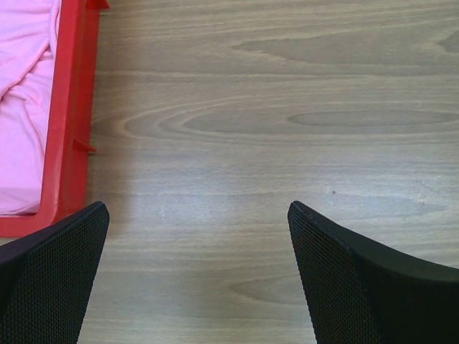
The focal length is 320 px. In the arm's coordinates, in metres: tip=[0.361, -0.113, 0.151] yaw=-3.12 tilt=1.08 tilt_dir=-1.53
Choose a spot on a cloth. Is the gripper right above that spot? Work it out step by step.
Cloth: pixel (1, 11)
Spot straight below the gripper: (211, 222)
Gap right in the image ≈ -0.209 m
Gap up in the image ≈ 0.211 m
Image right, in the arm's axes = (cos(yaw), sin(yaw)) = (cos(-3.12), sin(-3.12)) = (-1.000, -0.022)
Image up, in the arm's axes = (-sin(yaw), cos(yaw)) = (0.022, -1.000)
Move = gap right × image right + gap up × image up = -0.209 × (-1.000, -0.022) + 0.211 × (0.022, -1.000) = (0.214, -0.206) m
New position = tip + move = (0.361, -0.113) + (0.214, -0.206) = (0.575, -0.319) m
Length of the move = √(0.214² + (-0.206)²) = 0.297 m
Lined up (within 0.02 m)? 0.297 ≥ 0.02, so no
